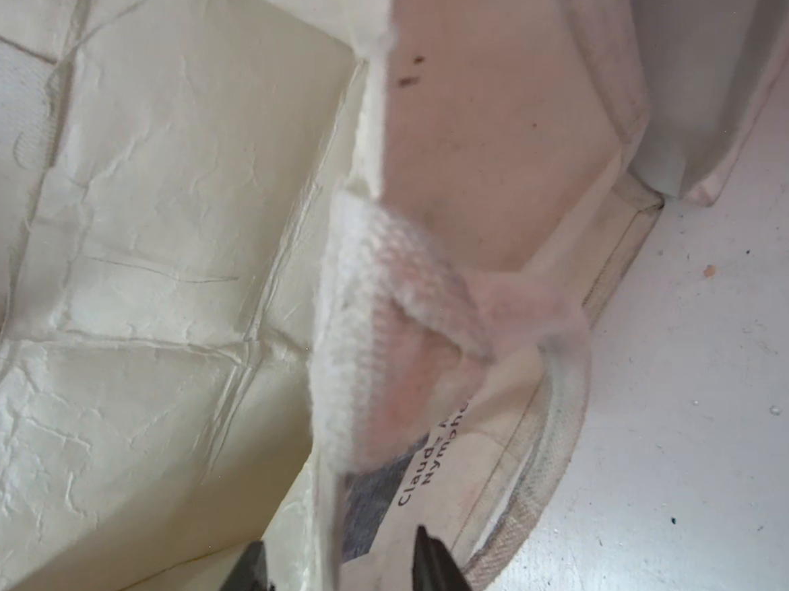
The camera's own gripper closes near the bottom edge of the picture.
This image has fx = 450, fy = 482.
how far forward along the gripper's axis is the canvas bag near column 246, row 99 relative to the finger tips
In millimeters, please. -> 155 mm
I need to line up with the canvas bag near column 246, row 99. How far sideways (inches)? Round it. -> left: 2 in
